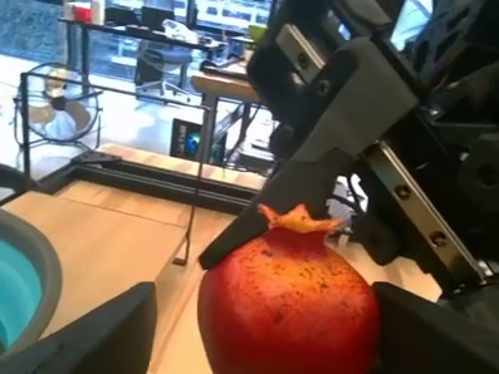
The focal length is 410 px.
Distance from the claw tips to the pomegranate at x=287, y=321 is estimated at 0.9 in.
